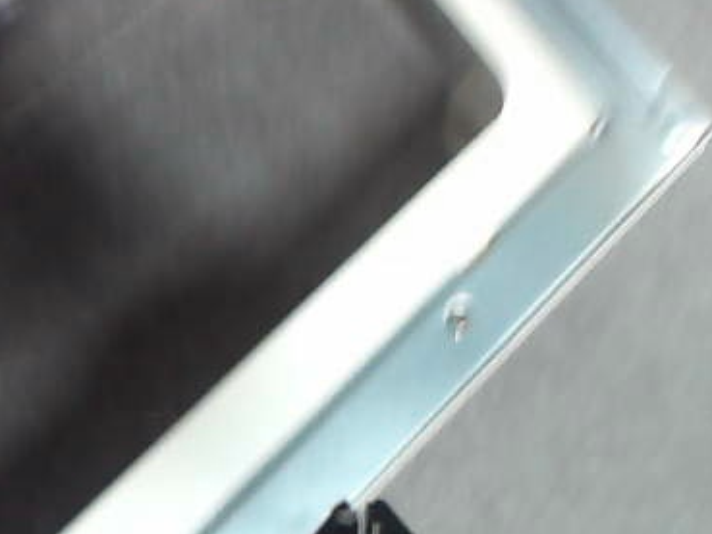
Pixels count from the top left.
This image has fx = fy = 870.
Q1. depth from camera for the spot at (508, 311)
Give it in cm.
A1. 20.9 cm

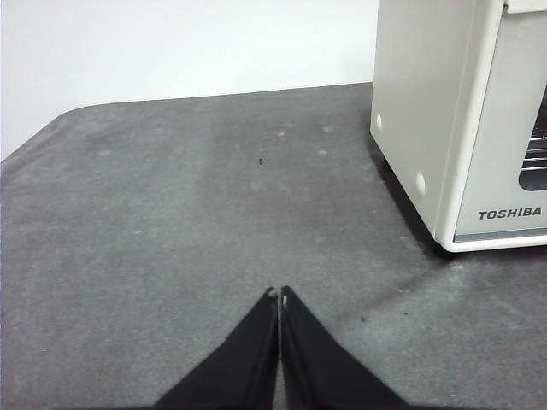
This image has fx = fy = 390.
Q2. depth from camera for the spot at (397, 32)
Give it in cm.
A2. 31.7 cm

